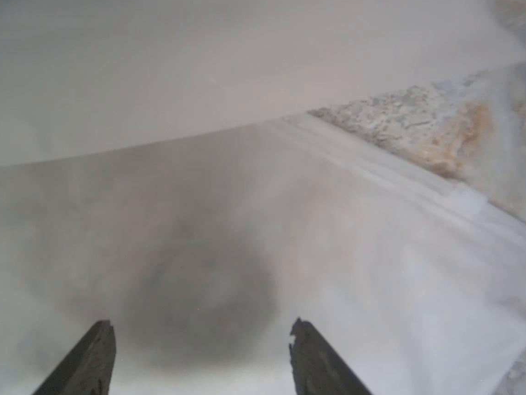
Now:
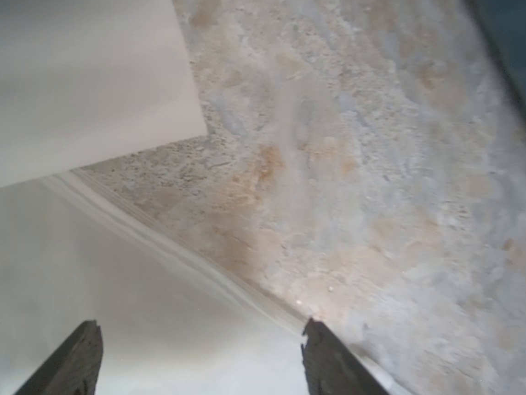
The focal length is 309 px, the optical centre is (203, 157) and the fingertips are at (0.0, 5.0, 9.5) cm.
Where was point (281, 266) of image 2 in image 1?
[478, 244]
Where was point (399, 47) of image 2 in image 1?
out of view
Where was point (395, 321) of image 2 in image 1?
out of view
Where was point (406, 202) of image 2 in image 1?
out of view
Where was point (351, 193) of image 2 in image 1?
out of view
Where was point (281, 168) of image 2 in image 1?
[489, 132]
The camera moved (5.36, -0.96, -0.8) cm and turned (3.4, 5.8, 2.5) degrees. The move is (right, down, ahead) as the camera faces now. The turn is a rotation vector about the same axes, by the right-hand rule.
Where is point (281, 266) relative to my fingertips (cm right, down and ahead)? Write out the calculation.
Match in image 1: (478, 244)
Lens distortion: small
With the camera's turn undone = (478, 244) rotated by (-3.4, -5.8, -2.5) degrees = (434, 246)
Disparity in x = 434 - 281 = 153 px
Pixels from centre = 434 - 203 = 231 px
Depth = (focal length * move right - pixels from centre * move ahead) / disparity = (309 * 5.36 - 231 * (-0.8)) / 153 = (1656.24 - (-184.8)) / 153 = 1841.04 / 153 = 12.0 cm
Right of the camera ≈ 3.0 cm
Down from the camera ≈ 4.0 cm
Offset = (right, down, depth) - fingertips = (3.0, 4.0, 12.0) - (0.0, 5.0, 9.5) = (3.0, -1.0, 2.5) cm
Is that point where the fingertips would close? no
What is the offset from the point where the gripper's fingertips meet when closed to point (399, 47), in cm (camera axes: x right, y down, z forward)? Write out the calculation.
Match in image 1: out of view, so can't triangulate
Depth by eye ≈ 12.6 cm
Right of the camera ≈ 8.0 cm
Down from the camera ≈ -4.2 cm
Offset = (right, down, depth) - fingertips = (8.0, -4.2, 12.6) - (0.0, 5.0, 9.5) = (8.0, -9.2, 3.1) cm
Is that point where the fingertips would close? no
